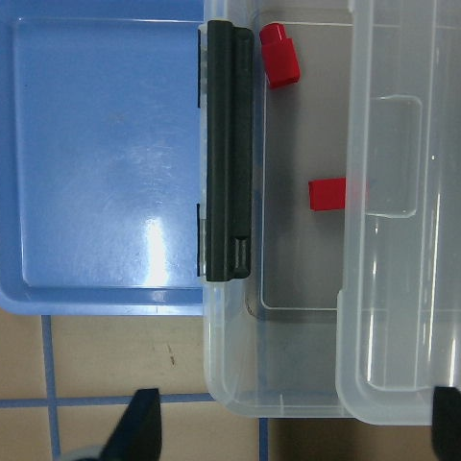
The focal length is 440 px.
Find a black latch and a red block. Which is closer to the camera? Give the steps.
Black latch: pixel (225, 155), depth ≈ 30.9 cm
Red block: pixel (281, 55), depth ≈ 43.6 cm
Compare the depths: 30.9 < 43.6
Closer: black latch
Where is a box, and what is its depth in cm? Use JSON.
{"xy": [232, 378], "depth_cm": 33.6}
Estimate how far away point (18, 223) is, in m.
0.48
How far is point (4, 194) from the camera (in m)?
0.46
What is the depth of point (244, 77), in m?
0.31
